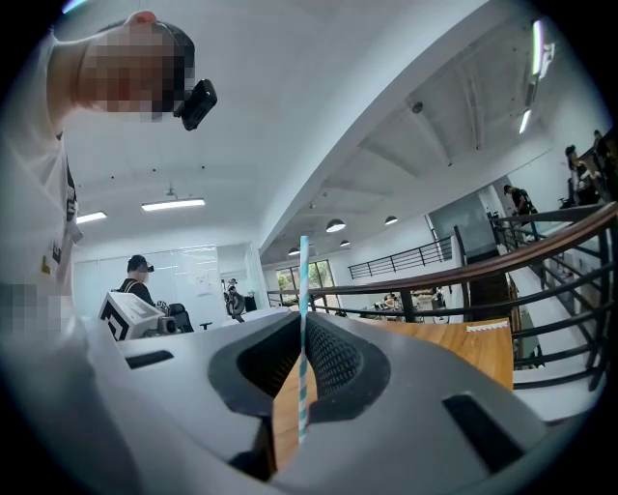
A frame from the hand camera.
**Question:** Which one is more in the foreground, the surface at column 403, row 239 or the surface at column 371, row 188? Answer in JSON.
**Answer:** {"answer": "surface at column 371, row 188"}

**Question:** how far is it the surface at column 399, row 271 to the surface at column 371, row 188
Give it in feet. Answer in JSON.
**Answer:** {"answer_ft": 14.0}

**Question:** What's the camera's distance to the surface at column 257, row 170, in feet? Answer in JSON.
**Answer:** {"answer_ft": 10.3}

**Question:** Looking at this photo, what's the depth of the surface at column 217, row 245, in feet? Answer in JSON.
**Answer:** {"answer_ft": 11.2}

